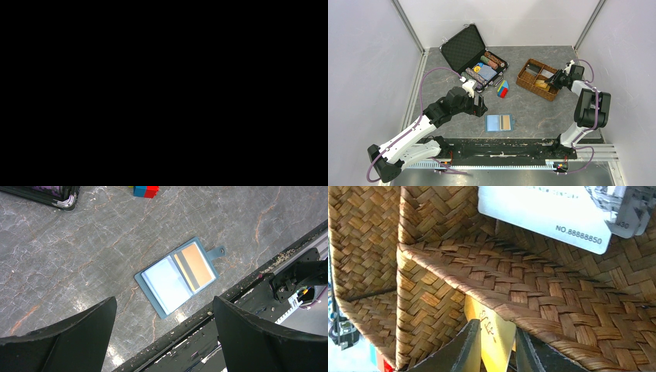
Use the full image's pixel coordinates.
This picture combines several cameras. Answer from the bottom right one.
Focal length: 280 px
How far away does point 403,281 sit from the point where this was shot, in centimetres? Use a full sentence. The range from the camera to point 403,281 is 16.8 cm.
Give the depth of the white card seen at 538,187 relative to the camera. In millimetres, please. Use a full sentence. The camera is separated from the white card seen at 538,187 by 146 mm.
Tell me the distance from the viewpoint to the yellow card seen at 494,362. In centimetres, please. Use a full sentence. From where the picture was taken, the yellow card seen at 494,362 is about 15.5 cm away.
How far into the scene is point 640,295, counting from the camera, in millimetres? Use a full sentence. From the viewpoint of this photo, point 640,295 is 150 mm away.
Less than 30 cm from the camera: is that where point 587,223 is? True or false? True.
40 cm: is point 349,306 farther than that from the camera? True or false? False.
